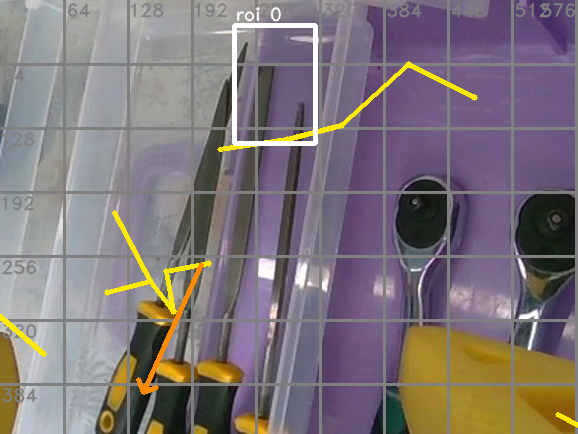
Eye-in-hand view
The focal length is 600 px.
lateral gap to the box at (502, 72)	0.125 m to the right
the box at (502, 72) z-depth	0.246 m
